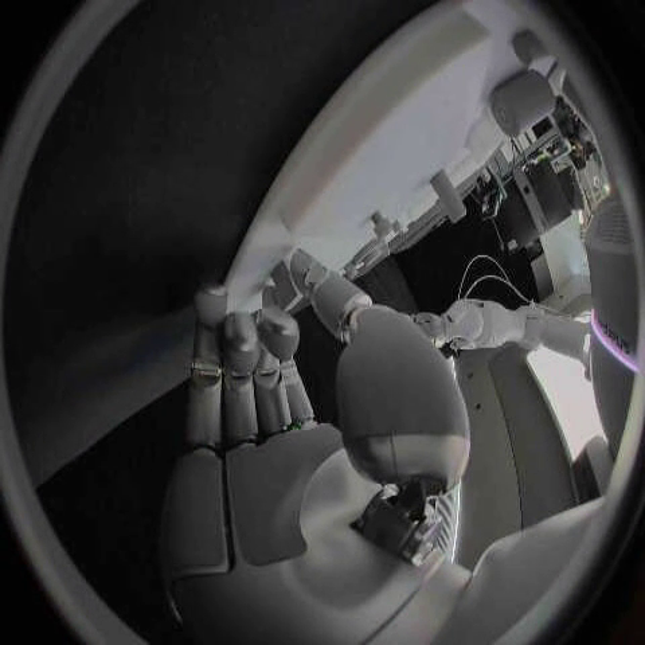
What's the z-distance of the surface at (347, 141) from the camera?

I'd say 0.050 meters.

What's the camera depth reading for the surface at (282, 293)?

Maybe 0.124 meters.

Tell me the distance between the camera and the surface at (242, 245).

Around 0.088 meters.

